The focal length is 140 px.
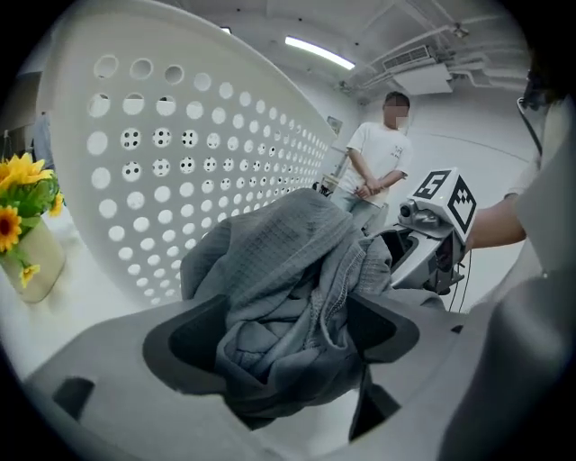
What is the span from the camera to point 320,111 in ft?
9.912

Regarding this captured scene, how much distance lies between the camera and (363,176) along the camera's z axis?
894 millimetres

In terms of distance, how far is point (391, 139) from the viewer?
0.756 m

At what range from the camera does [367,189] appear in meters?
0.872

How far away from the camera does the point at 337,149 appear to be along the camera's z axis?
3695mm

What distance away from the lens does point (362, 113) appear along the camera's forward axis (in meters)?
3.028

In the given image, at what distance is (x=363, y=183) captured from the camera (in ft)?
3.025

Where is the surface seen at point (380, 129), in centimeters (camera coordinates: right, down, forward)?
(71.5, -77.5, 78.4)

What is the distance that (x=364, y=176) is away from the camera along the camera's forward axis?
87.6 centimetres

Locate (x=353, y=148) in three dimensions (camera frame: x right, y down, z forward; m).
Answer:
(0.513, -0.637, 0.909)

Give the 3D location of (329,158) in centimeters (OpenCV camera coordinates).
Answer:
(132.0, -221.1, 387.4)

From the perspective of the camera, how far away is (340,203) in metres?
1.045
